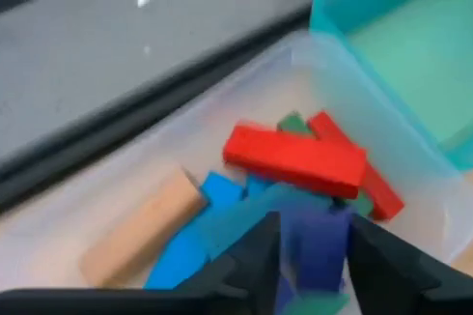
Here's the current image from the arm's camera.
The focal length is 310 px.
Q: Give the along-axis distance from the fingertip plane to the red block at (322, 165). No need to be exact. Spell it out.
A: Five centimetres
